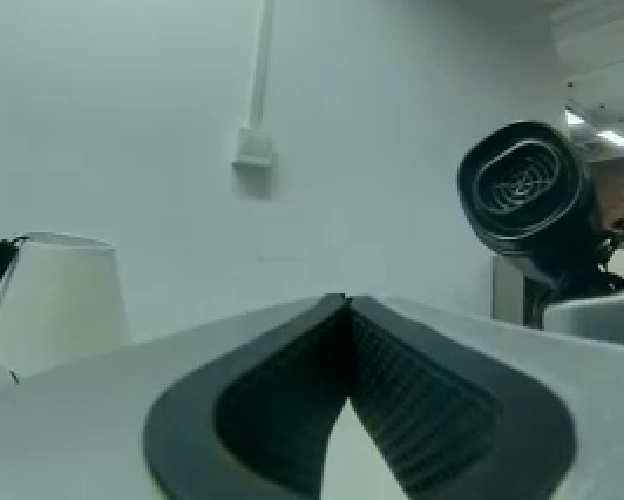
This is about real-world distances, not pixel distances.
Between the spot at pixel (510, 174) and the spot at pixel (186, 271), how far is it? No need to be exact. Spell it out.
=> Seventy-six centimetres.
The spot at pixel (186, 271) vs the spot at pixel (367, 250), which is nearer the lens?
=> The spot at pixel (186, 271).
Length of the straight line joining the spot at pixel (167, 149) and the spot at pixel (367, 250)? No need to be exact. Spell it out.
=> Sixty-one centimetres.
